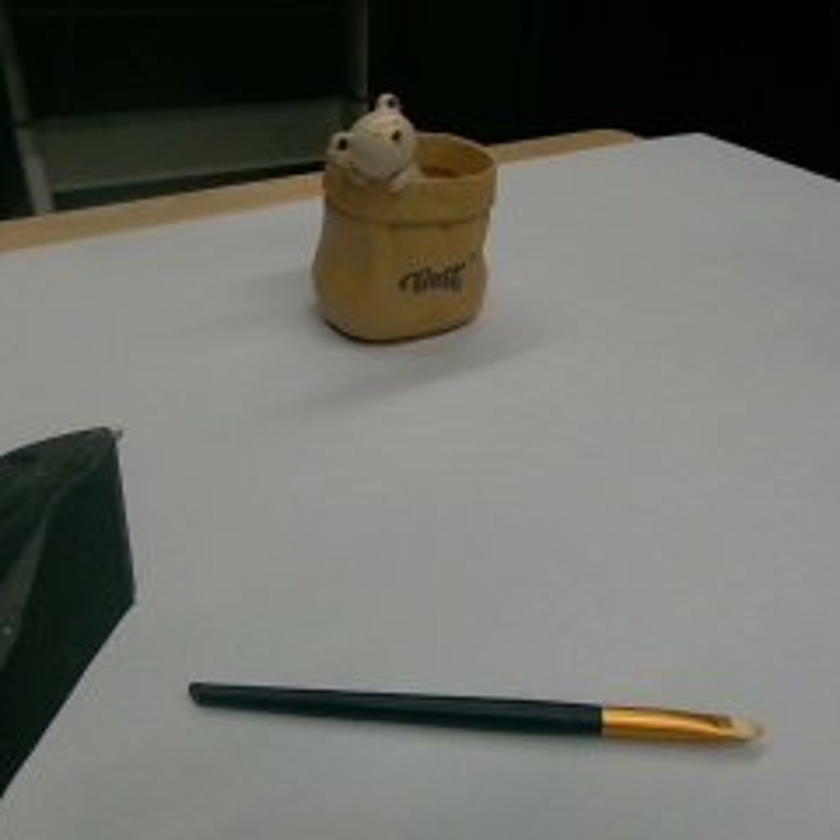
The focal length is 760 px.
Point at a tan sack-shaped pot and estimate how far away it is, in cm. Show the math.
Location: (400, 271)
Endpoints: (323, 229), (480, 244)
Size in the image = sqrt((480 - 323)**2 + (244 - 229)**2) = 158 px
Physical size ~ 7.1 cm
Distance from the camera = focal length * physical size / size in the image = 760 * 7.1 / 158 = 34.2 cm
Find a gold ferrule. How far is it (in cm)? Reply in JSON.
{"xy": [649, 726], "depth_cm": 19.9}
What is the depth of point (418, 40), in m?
2.045
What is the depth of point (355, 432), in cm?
30.0
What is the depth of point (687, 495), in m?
0.284
